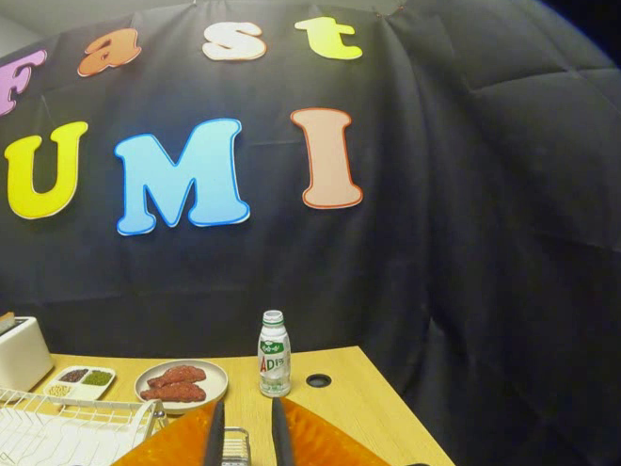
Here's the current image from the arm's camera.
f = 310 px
The compartment dish at (83, 382) vs the white toaster at (7, 353): is the first one nearer the camera?
no
The spot at (440, 182) vs the wooden table at (368, 414): is the first one nearer the camera?
no
The small drink bottle at (275, 355) vs the spot at (307, 362): is the first one nearer the camera?
yes
I need the actual distance from the wooden table at (368, 414) to the small drink bottle at (275, 355), not the on-screen one. (Unit: inches)
8.4
If I'm looking through this camera, how far away is the spot at (157, 148) (inches)?
26.5
